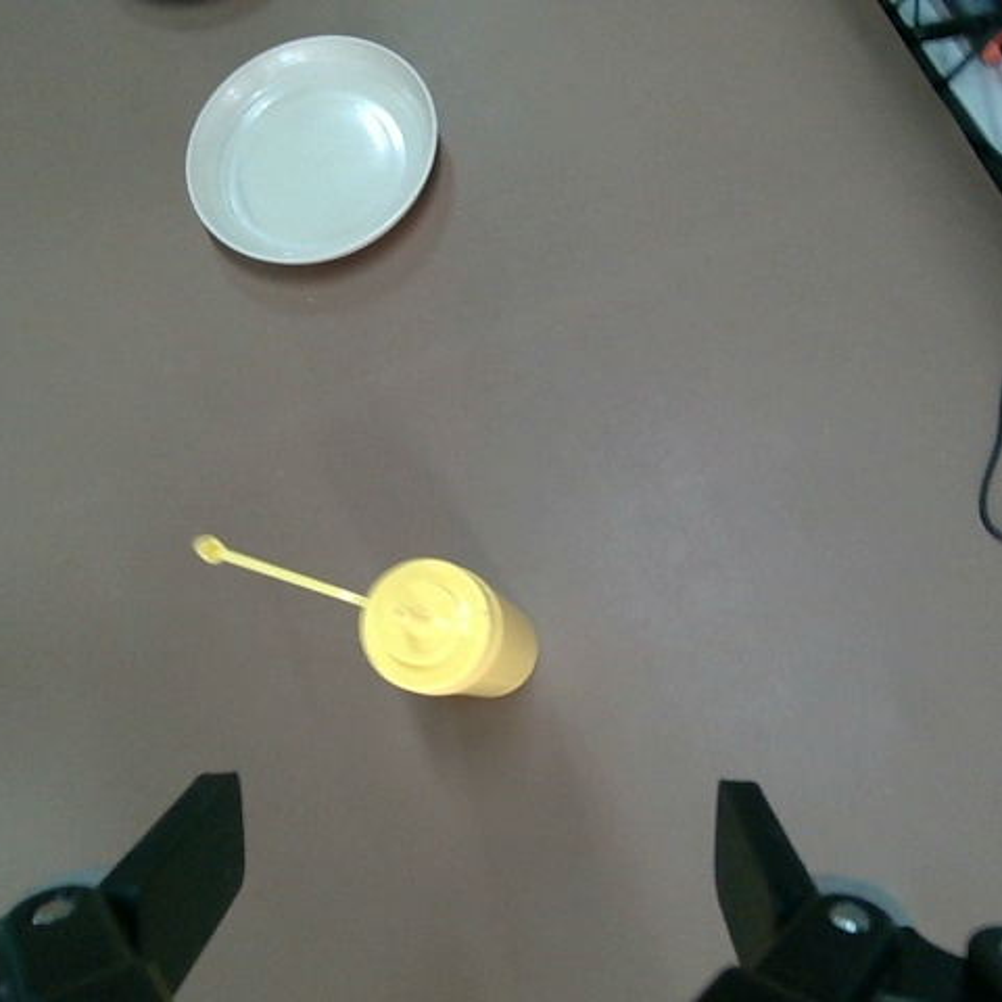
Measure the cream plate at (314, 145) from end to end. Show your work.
True size ≈ 19.7 cm
Edge pixels: (197, 208), (427, 93)
Size in the image = √((427 − 197)² + (208 − 93)²) = 257 px
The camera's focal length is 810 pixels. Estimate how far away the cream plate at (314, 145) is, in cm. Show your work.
Distance = focal length × true size / size in the image = 810 × 19.7 / 257 = 62.1 cm
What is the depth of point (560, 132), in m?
0.615
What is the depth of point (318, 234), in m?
0.611
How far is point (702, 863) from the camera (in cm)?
49.0
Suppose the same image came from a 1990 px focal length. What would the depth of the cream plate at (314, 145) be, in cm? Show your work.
Distance = focal length × true size / size in the image = 1990 × 19.7 / 257 = 152.5 cm
